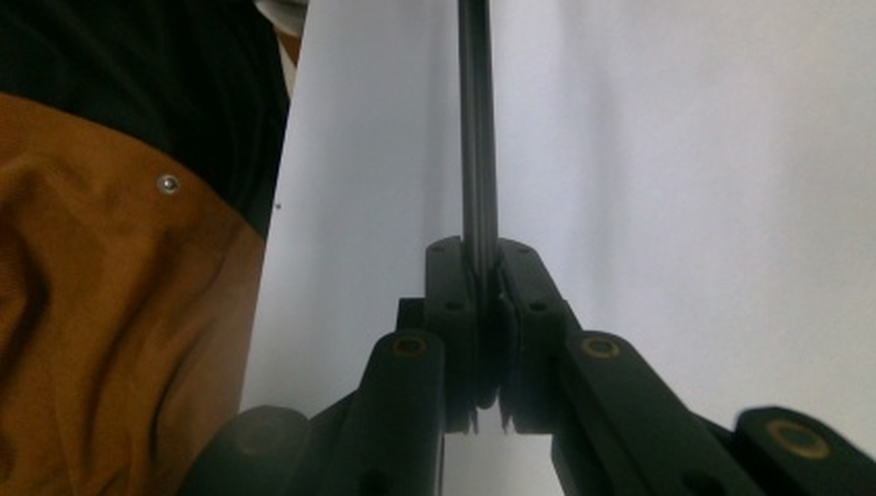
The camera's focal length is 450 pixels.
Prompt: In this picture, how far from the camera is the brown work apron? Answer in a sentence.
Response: The depth of the brown work apron is 215 mm.

